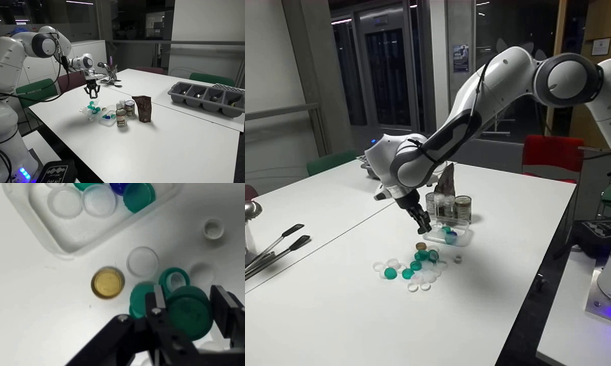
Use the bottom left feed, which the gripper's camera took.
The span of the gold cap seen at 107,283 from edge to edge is 1.7 inches.
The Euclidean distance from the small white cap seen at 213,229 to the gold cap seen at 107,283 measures 6.2 inches.
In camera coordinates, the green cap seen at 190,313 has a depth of 6.2 inches.
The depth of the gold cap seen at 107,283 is 11.2 inches.
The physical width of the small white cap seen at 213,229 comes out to 1.1 inches.
